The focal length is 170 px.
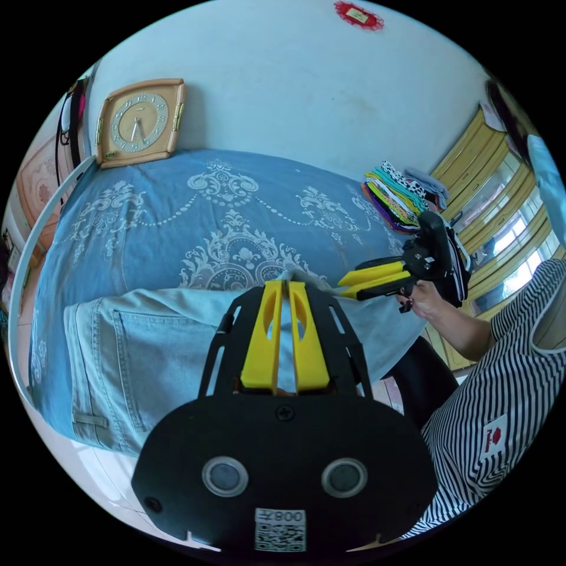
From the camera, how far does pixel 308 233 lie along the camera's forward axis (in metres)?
0.692

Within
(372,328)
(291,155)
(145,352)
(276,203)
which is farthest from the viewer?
(291,155)

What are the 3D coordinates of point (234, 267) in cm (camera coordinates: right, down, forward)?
(-15.8, -6.5, 49.2)

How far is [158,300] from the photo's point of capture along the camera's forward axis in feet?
1.039

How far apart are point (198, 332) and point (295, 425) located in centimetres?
36.1

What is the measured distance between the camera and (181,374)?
0.283 m

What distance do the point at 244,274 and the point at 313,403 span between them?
473mm

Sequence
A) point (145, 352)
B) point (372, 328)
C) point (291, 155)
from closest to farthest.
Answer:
point (145, 352) → point (372, 328) → point (291, 155)

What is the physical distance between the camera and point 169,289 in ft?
1.113

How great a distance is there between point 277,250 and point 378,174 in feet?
3.903

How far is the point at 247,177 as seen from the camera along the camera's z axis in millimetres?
740

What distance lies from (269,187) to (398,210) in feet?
3.186

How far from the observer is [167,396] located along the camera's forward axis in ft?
0.806

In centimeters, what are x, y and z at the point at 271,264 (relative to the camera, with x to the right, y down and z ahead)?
(-4.8, -8.0, 54.7)

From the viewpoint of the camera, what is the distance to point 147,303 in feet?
0.971

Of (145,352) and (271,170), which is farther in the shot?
(271,170)

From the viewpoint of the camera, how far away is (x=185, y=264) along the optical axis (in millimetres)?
439

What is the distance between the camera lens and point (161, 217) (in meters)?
0.474

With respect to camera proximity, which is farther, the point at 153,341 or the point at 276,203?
the point at 276,203

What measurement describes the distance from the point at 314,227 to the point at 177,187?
0.651 meters

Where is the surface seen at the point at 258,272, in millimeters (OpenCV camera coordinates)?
(-85, -50, 514)

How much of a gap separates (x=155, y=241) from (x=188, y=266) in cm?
16.5

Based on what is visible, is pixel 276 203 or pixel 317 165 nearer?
pixel 276 203
